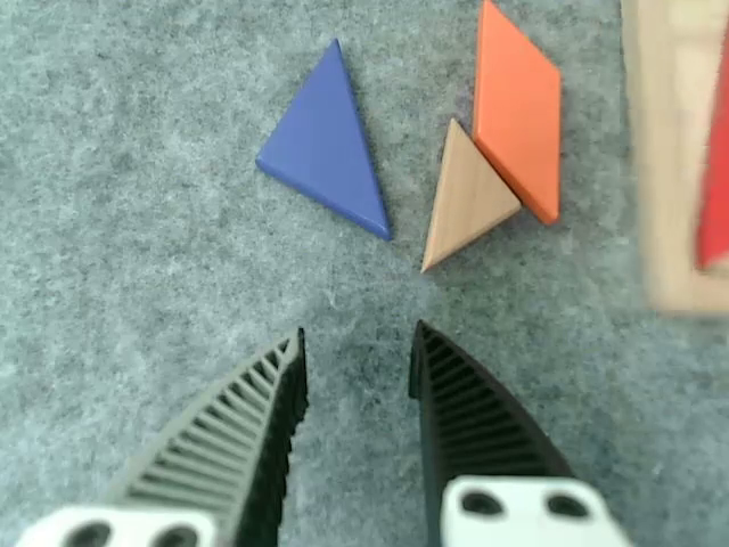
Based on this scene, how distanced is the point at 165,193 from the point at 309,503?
9.9cm

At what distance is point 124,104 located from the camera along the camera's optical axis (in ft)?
0.532

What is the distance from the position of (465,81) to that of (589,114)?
4.0cm

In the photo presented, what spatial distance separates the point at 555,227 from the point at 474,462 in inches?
3.66

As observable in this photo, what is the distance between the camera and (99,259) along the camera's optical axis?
0.154 m

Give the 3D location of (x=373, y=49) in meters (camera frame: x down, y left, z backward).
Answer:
(-0.069, -0.006, -0.166)

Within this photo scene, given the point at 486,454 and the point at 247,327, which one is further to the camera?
the point at 247,327

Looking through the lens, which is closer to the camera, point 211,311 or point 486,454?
point 486,454

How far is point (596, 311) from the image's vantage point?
0.152 meters

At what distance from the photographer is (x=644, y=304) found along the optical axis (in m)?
0.153

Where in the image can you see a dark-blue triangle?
[325, 141]

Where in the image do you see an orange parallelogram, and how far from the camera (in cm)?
[518, 108], 15.3 cm

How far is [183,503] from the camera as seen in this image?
7.9cm

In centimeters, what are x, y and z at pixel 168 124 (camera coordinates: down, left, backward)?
(-4.4, 5.7, -16.1)

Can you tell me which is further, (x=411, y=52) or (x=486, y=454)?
(x=411, y=52)

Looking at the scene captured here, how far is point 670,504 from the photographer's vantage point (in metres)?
0.145

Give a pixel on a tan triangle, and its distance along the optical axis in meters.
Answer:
(466,199), 0.144 meters

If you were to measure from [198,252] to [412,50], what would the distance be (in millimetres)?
92

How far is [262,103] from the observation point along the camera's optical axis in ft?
0.531

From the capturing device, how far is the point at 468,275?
0.504 ft
